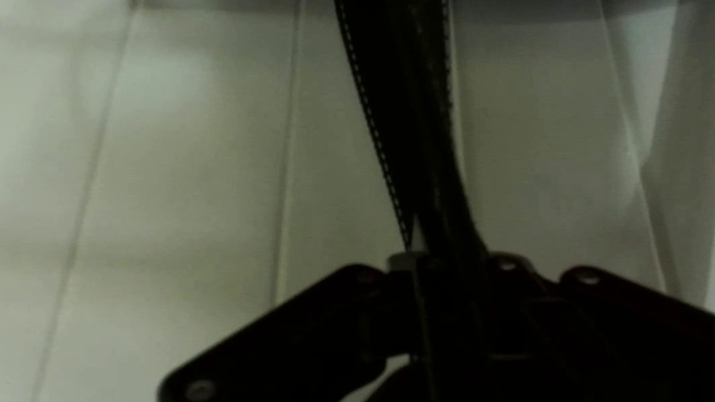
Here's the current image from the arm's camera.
In this image, is point <144, 38> over 100 mm away from the camera?
a. Yes
b. No

a

Let me know the depth of point <490, 186>.
a. 345 mm
b. 221 mm

b

Need to know if point <346, 135> is further from the camera than point <160, 364>.
a. No
b. Yes

b

If I'm looking through this camera, how far away is point <120, 162>?
a. 215 mm
b. 462 mm

a

camera to point <271, 277> distance pls
a. 127 mm
b. 202 mm

b

